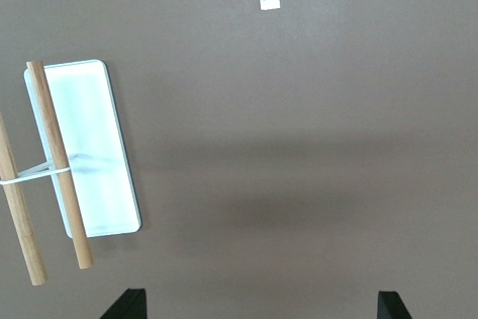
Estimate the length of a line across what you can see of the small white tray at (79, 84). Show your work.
Physical span ≈ 24.0 cm
Opposite edges: (74, 63), (114, 234)
Apparent span = √((114 - 74)² + (234 - 63)²) = 176 px
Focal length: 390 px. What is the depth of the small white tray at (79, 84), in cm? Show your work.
Distance = focal length × physical span / apparent span = 390 × 24.0 / 176 = 53.2 cm
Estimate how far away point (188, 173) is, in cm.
54.1
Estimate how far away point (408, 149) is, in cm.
53.2
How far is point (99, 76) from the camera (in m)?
0.507
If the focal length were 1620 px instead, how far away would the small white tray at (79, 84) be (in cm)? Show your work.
Distance = focal length × physical span / apparent span = 1620 × 24.0 / 176 = 220.9 cm
